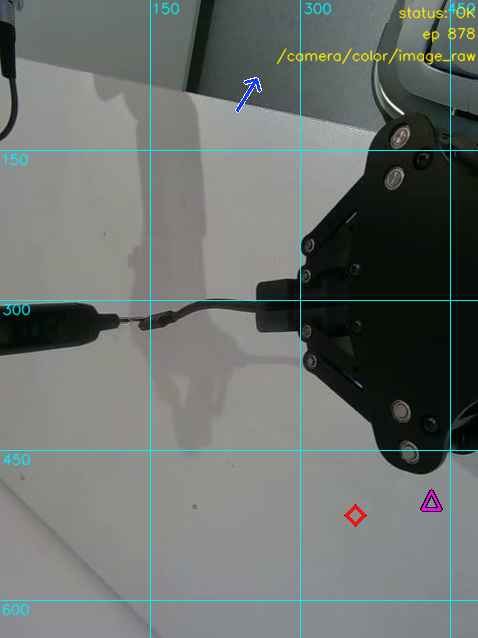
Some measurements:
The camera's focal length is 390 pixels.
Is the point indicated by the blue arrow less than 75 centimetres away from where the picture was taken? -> no
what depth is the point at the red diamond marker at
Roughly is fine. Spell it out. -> thirty-one centimetres
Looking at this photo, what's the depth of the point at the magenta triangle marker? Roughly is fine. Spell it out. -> twenty-eight centimetres
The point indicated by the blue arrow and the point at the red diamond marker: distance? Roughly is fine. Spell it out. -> one hundred sixteen centimetres
